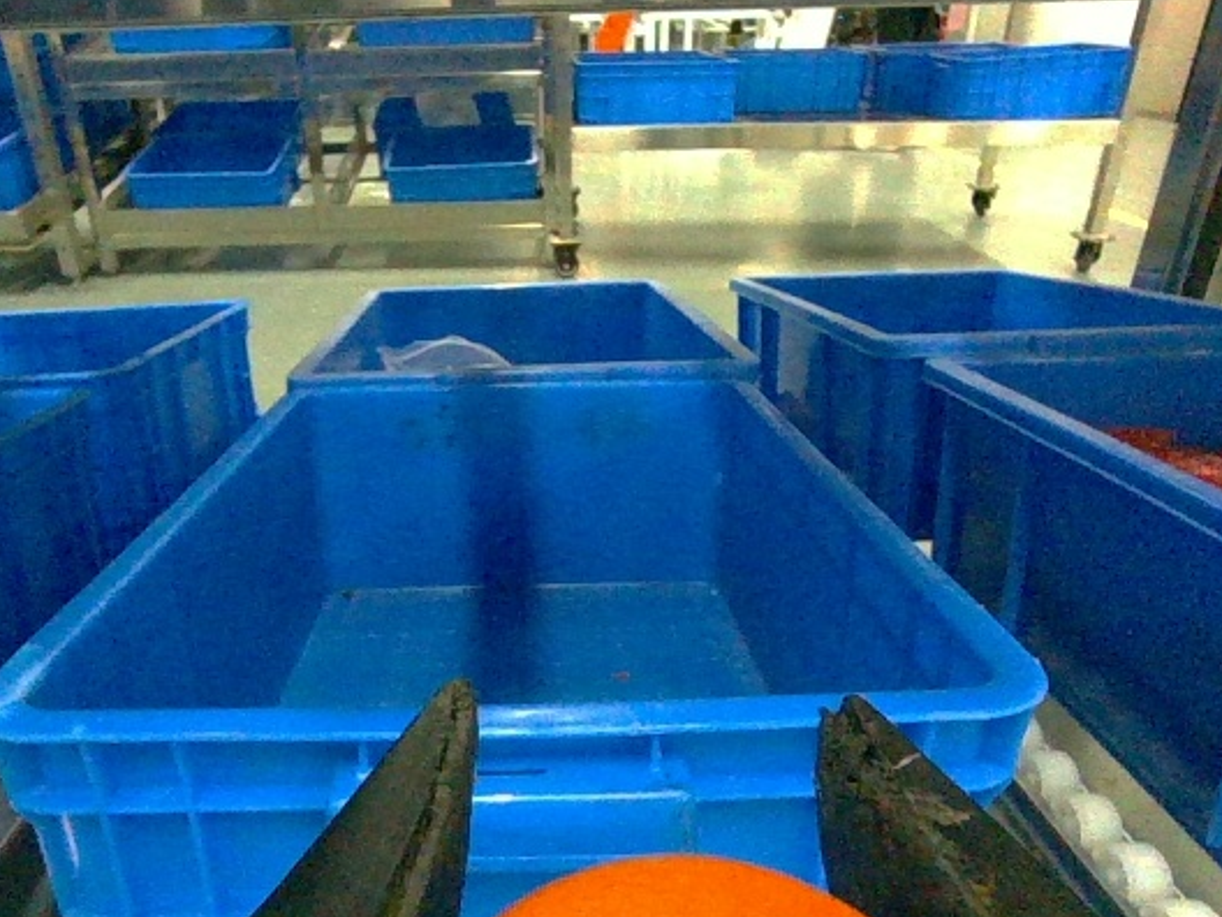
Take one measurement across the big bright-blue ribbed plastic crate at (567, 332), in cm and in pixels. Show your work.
Real span ≈ 35.6 cm
Endpoints: (329, 336), (720, 330)
Apparent span = √((720 − 329)² + (336 − 330)²) = 391 px
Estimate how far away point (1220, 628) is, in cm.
43.1
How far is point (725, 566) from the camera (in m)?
0.678
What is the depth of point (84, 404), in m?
0.689
